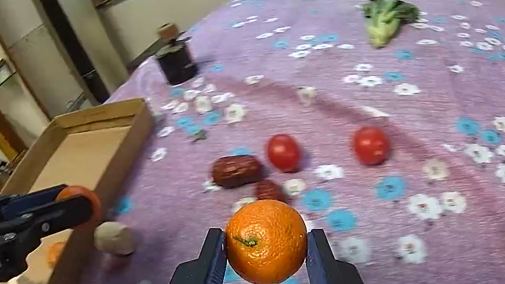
How much jaw opening does the red tomato seen at <281, 148> require? (in metres)
0.027 m.

Could you estimate how far the red tomato seen at <281, 148> is from the camera?
Options: 0.241 m | 0.065 m | 0.125 m
0.241 m

What depth does the camera see the orange fruit seen at <265, 232> at?
Options: 0.053 m | 0.012 m | 0.113 m | 0.025 m
0.113 m

